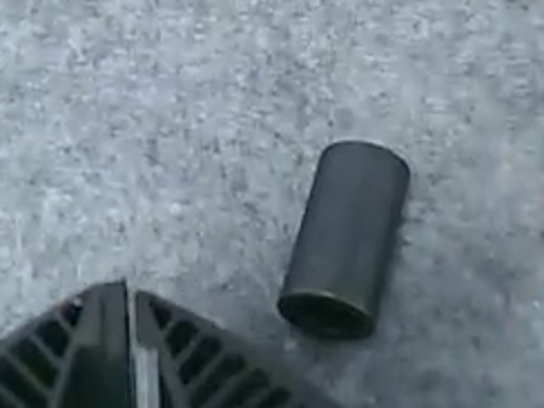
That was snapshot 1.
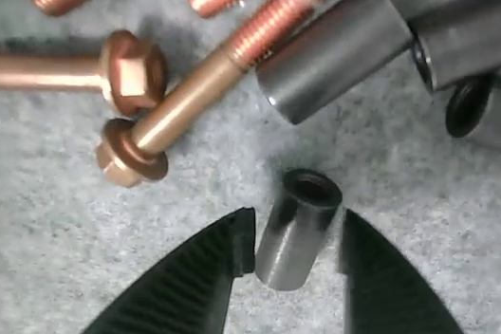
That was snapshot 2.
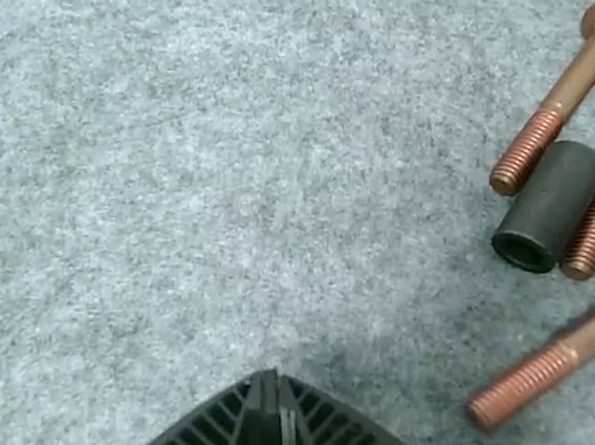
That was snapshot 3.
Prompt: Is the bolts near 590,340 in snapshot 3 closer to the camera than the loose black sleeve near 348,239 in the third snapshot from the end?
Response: yep

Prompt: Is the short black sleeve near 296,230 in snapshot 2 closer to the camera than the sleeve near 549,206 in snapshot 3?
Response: yep

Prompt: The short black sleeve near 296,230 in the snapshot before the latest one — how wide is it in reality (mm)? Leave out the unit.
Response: 17

